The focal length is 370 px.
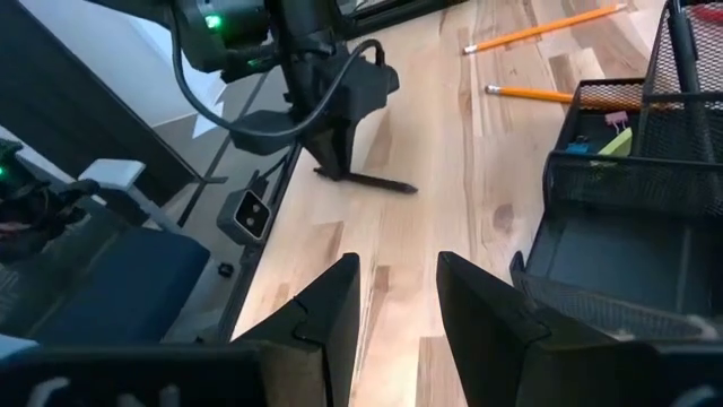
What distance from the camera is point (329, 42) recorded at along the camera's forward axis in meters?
0.342

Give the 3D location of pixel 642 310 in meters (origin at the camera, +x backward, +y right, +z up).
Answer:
(-0.196, 0.148, -0.057)

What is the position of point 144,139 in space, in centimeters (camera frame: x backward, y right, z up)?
(-203.4, -125.8, 36.2)

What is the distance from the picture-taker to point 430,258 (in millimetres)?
313

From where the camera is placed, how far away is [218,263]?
171.8cm

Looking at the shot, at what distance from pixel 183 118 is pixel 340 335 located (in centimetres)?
344.4

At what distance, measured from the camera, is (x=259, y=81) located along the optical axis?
2.975m

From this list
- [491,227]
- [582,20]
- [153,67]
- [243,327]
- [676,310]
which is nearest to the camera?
[676,310]

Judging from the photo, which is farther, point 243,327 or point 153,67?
point 153,67

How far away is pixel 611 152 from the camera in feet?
0.924

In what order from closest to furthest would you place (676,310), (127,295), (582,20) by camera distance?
(676,310), (582,20), (127,295)

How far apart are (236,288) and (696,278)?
0.376 metres

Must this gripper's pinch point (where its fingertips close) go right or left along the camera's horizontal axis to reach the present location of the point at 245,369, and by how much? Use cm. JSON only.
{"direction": "left", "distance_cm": 2.2}

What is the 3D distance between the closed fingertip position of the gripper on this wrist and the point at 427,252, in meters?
0.214

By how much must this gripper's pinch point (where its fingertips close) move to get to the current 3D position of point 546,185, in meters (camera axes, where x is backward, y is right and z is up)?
(-0.160, 0.120, 0.032)

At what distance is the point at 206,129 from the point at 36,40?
120.4cm

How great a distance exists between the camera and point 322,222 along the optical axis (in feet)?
1.289

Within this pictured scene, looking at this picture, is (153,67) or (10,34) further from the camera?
(153,67)

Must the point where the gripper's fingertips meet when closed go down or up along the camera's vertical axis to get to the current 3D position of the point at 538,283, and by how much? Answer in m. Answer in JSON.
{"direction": "down", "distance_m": 0.030}

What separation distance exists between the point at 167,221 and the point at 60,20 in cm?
195.4

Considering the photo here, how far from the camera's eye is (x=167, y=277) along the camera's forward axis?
3.523ft

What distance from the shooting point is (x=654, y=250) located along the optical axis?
0.246 metres

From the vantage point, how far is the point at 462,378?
3.39 inches

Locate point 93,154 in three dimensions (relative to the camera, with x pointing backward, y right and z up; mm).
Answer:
(-1895, -1441, 262)

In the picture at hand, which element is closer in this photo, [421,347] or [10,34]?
[421,347]

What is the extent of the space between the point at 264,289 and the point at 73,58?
203.4cm

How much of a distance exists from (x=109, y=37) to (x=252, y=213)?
2861 millimetres
